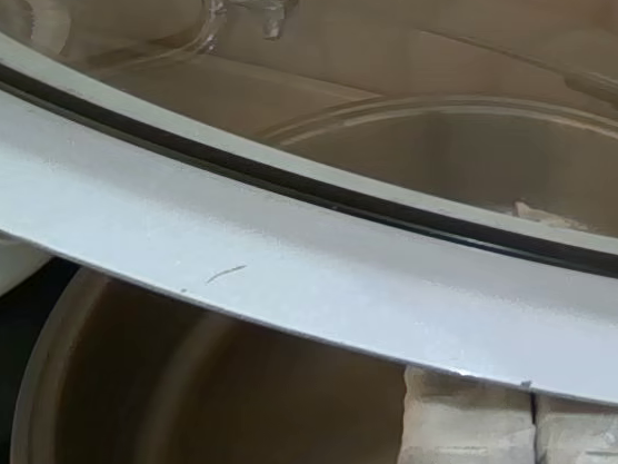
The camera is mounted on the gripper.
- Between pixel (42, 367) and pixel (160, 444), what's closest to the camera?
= pixel (42, 367)
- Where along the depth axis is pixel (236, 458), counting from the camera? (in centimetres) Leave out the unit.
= 36.1
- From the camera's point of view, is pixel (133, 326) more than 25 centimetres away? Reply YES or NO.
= YES
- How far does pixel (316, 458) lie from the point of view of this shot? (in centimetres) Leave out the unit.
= 35.6
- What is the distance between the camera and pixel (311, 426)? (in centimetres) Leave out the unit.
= 36.8
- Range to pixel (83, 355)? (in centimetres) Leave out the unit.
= 32.6
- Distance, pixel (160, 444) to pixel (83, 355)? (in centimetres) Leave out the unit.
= 6.4
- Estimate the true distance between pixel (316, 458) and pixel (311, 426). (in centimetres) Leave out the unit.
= 1.8
